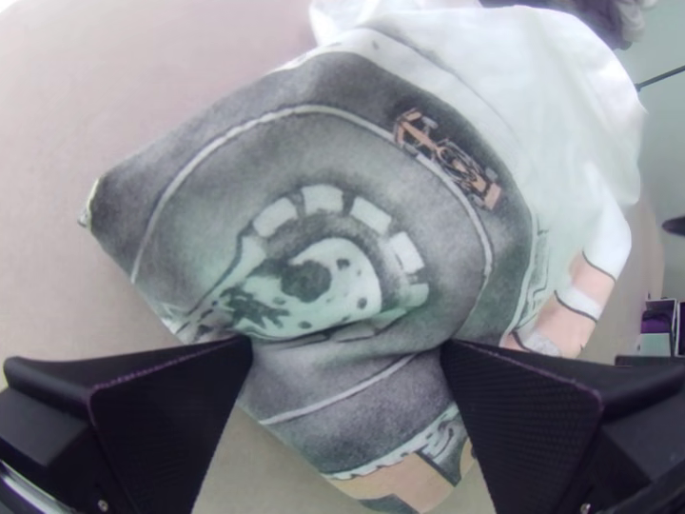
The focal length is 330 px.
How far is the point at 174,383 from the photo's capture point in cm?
6.1

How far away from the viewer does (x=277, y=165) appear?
8.2 cm

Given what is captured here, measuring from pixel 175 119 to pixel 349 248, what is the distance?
0.081 metres

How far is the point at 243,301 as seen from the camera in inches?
3.34

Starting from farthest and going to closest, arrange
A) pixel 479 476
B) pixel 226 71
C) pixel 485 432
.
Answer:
pixel 479 476, pixel 226 71, pixel 485 432

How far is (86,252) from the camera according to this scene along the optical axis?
0.086m

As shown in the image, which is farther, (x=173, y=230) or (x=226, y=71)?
(x=226, y=71)

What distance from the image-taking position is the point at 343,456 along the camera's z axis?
0.287ft

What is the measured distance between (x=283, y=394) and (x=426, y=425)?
46mm

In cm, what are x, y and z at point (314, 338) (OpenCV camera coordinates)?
(-0.8, 2.3, 9.2)

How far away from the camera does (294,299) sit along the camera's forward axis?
3.38 inches

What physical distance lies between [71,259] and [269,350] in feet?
0.251

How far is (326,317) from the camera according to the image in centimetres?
8.8

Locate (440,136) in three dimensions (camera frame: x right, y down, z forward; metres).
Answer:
(0.031, -0.038, 0.095)

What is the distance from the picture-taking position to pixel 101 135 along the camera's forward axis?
0.296 ft

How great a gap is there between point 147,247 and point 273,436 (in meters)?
0.078

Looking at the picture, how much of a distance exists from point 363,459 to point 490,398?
0.044 m

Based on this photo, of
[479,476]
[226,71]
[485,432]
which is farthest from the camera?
[479,476]

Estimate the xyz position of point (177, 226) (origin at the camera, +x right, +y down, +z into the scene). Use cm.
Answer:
(-4.3, -0.8, 7.8)

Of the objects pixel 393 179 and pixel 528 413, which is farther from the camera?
pixel 393 179

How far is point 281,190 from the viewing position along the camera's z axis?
0.083m

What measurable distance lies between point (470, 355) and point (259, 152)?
80mm

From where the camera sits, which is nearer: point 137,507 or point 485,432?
point 137,507
